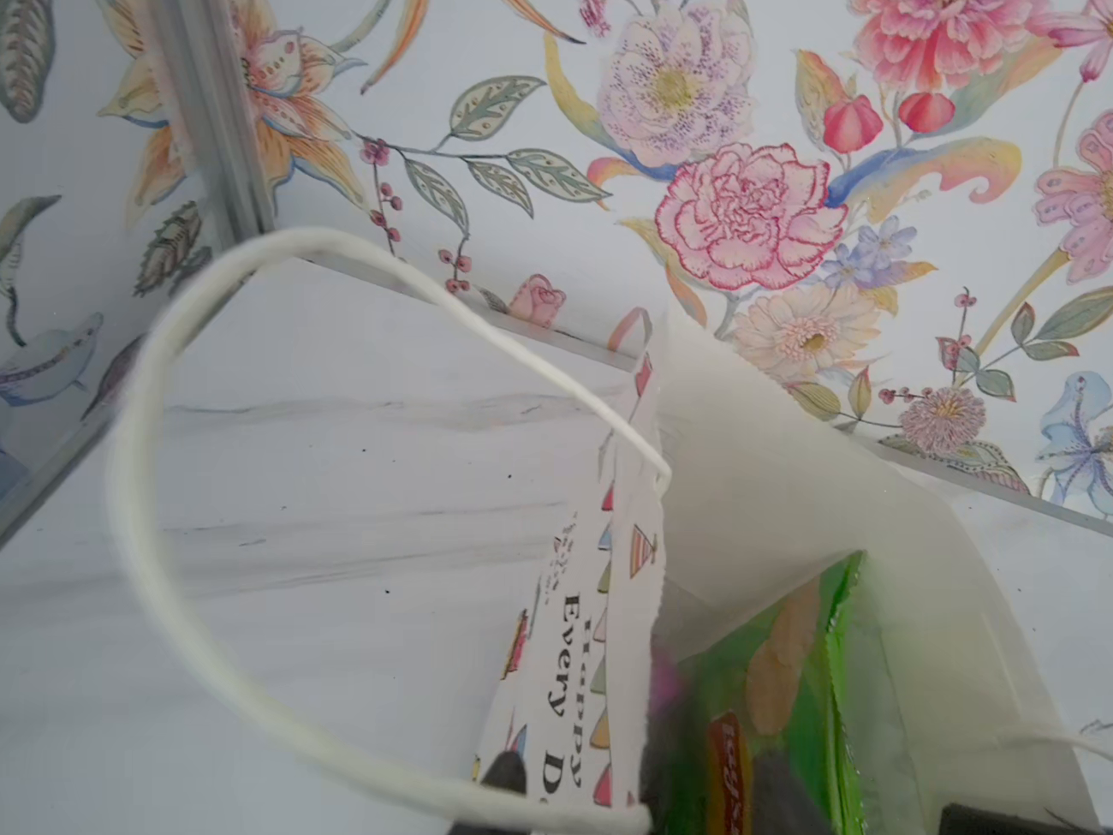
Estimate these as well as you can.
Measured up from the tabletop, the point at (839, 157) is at twenty-two centimetres.
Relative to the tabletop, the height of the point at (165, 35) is fifteen centimetres.
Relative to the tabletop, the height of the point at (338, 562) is zero centimetres.
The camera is forty centimetres above the tabletop.
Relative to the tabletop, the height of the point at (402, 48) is eighteen centimetres.
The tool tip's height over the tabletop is thirty centimetres.
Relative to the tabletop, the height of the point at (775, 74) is twenty-six centimetres.
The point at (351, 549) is zero centimetres above the tabletop.
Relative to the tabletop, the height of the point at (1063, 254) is twenty-two centimetres.
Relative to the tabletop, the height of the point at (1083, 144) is twenty-nine centimetres.
